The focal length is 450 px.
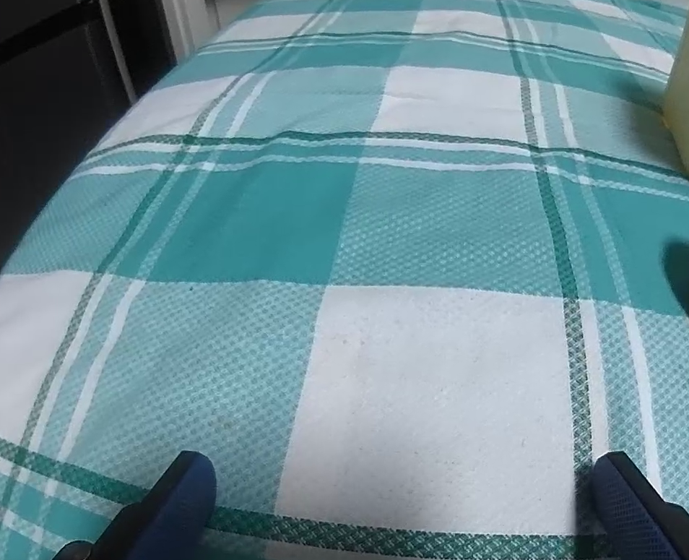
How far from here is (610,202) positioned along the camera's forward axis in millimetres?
164

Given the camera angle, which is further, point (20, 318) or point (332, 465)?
point (20, 318)

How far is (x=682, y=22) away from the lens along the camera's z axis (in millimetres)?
419

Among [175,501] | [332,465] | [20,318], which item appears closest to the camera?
[175,501]

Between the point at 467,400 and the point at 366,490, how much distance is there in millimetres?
37

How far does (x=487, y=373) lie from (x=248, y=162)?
0.475ft

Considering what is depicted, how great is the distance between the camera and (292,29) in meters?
0.35

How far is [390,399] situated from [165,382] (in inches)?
2.74

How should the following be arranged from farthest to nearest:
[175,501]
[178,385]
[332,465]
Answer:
[178,385]
[332,465]
[175,501]

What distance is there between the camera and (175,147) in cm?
22.2

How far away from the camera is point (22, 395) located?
0.427ft

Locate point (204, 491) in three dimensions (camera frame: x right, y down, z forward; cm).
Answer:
(-3.6, 5.1, 9.8)

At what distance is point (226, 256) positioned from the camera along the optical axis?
0.530ft

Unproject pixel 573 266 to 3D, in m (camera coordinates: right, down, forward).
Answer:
(0.079, -0.006, 0.141)

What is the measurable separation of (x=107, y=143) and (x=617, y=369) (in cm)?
28.9

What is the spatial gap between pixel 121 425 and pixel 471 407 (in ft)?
0.34

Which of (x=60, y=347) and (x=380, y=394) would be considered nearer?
(x=380, y=394)

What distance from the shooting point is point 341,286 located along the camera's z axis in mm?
146

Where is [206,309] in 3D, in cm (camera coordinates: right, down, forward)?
(-4.7, 0.9, 14.6)

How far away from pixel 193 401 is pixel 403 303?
7.1 centimetres

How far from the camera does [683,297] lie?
128 mm

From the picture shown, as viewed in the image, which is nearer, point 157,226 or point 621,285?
point 621,285

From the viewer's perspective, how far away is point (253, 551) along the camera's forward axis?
0.306ft
